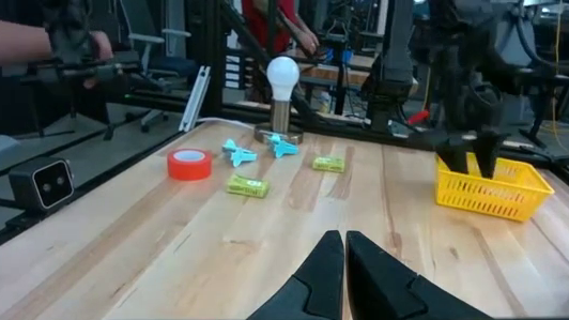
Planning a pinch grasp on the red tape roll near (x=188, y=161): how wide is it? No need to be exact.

6 centimeters

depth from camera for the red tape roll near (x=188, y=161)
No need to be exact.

48 centimeters

